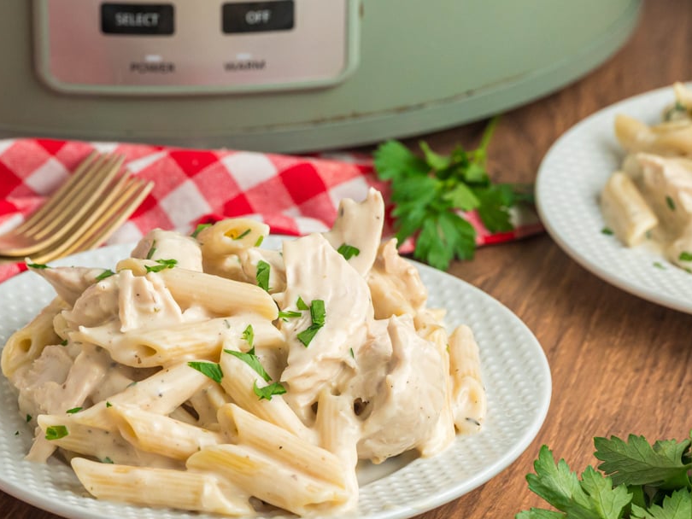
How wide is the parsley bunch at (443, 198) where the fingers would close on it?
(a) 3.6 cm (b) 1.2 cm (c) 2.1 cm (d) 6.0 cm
d
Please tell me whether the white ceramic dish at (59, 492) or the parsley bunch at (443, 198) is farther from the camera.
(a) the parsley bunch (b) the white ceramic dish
a
